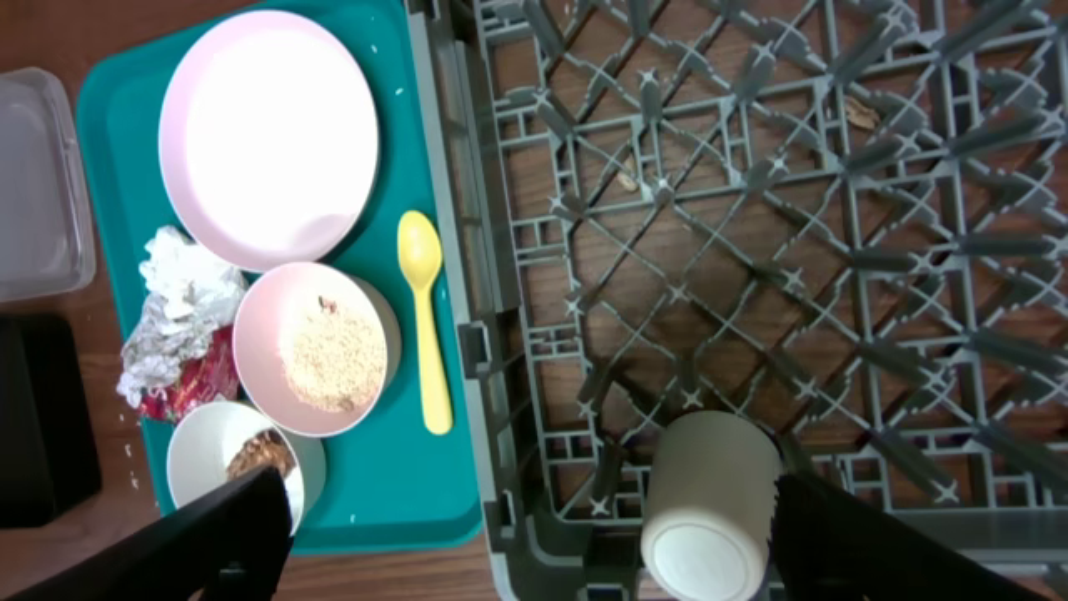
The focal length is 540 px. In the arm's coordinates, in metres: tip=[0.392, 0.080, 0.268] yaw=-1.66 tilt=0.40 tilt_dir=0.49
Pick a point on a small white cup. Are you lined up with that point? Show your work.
Small white cup: pixel (224, 423)
Spot straight below the gripper: (621, 313)
Error right in the image ≈ -0.299 m
Error up in the image ≈ -0.096 m
Image right, in the arm's axes = (cos(yaw), sin(yaw)) = (cos(-1.66), sin(-1.66)) = (-0.089, -0.996)
Image up, in the arm's axes = (-sin(yaw), cos(yaw)) = (0.996, -0.089)
Move = error right × image right + error up × image up = -0.299 × (-0.089, -0.996) + (-0.096) × (0.996, -0.089) = (-0.069, 0.306) m
Target = tip + move = (0.392, 0.080) + (-0.069, 0.306) = (0.323, 0.386) m
Length of the move = √((-0.069)² + 0.306²) = 0.314 m
Lined up (within 0.02 m)? 0.314 ≥ 0.02, so no
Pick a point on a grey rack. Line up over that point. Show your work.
Grey rack: pixel (755, 222)
Spot straight below the gripper: (621, 313)
Error right in the image ≈ 0.079 m
Error up in the image ≈ 0.058 m
Image right, in the arm's axes = (cos(yaw), sin(yaw)) = (cos(-1.66), sin(-1.66)) = (-0.089, -0.996)
Image up, in the arm's axes = (-sin(yaw), cos(yaw)) = (0.996, -0.089)
Move = error right × image right + error up × image up = 0.079 × (-0.089, -0.996) + 0.058 × (0.996, -0.089) = (0.051, -0.084) m
Target = tip + move = (0.392, 0.080) + (0.051, -0.084) = (0.443, -0.004) m
Length of the move = √(0.051² + (-0.084)²) = 0.098 m
Lined up to begin with (within 0.02 m)? 0.098 ≥ 0.02, so no
